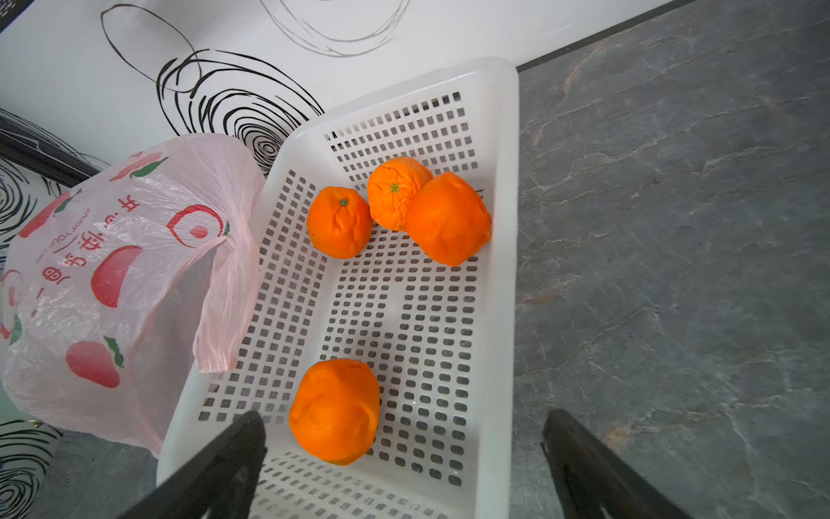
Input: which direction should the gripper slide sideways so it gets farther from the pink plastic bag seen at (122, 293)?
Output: right
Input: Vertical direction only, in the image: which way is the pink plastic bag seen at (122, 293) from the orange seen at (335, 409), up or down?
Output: up
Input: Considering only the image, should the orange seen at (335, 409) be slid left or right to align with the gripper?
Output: right
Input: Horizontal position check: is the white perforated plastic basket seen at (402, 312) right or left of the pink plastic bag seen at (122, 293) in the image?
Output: right
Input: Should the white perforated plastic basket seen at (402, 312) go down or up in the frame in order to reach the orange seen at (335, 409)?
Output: down
